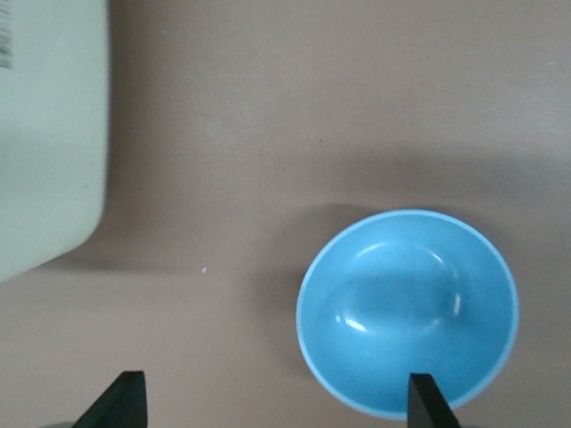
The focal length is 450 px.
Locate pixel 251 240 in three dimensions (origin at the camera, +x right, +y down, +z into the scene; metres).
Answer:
(-0.024, 0.019, 0.322)

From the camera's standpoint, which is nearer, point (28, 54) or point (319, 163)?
point (28, 54)

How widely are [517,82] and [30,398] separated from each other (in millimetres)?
425

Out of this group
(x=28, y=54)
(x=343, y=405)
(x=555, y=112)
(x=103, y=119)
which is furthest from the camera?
(x=343, y=405)

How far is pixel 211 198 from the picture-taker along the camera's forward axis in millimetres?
319

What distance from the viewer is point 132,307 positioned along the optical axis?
333mm

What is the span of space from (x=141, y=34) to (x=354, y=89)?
0.481 feet

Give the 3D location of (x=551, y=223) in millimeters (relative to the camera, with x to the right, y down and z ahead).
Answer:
(191, 7, 311)

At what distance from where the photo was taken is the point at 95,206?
0.289m

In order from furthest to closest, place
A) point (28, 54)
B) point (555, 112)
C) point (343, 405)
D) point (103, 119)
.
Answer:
point (343, 405) → point (555, 112) → point (103, 119) → point (28, 54)

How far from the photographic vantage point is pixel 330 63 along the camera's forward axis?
0.303 metres

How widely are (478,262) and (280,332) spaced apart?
0.149 meters

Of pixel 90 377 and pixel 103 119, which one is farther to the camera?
pixel 90 377

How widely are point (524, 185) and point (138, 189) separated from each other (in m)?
0.271

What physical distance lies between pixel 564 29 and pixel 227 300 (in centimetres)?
29.6

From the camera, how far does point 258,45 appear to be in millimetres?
303

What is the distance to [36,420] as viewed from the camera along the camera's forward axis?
35.0 centimetres

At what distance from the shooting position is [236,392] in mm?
339

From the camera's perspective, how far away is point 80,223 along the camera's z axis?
278 millimetres

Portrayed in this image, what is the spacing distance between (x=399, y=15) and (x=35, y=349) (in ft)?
1.165

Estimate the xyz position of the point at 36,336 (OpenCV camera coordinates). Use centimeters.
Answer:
(-18.7, 9.2, 34.0)

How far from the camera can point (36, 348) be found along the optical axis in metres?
0.341

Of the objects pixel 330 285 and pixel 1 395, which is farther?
pixel 1 395
